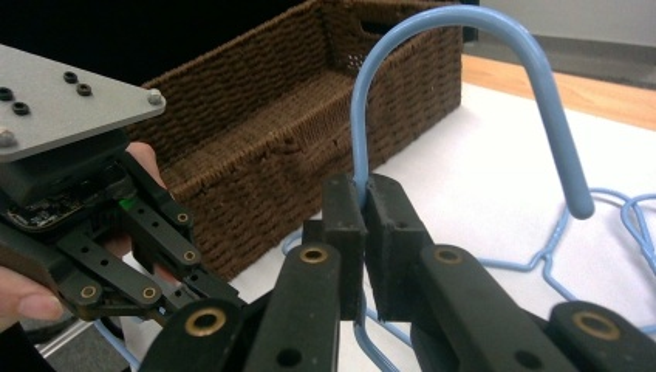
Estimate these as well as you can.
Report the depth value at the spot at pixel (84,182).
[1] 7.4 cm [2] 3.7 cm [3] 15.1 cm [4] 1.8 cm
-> 3
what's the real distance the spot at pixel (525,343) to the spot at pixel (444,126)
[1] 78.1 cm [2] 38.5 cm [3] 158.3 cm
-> 2
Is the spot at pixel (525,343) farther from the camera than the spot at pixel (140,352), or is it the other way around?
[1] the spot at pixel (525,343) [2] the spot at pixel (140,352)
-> 2
